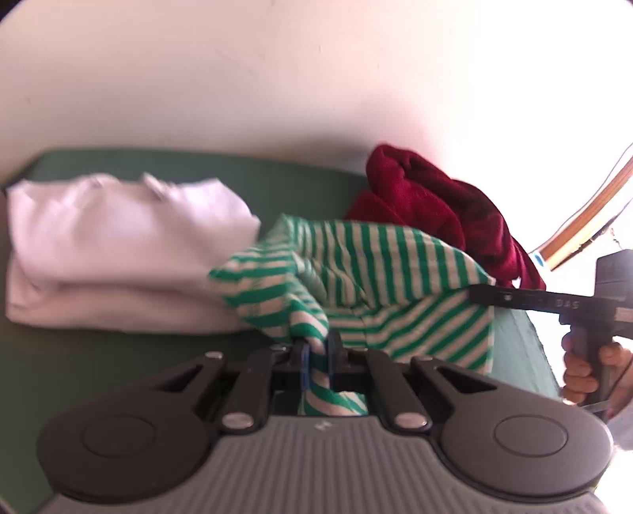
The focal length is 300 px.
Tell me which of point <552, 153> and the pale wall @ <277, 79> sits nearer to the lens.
pale wall @ <277, 79>

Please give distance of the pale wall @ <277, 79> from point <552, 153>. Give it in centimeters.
75.3

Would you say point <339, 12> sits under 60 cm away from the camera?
yep

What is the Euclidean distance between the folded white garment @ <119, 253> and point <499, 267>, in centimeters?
45.4

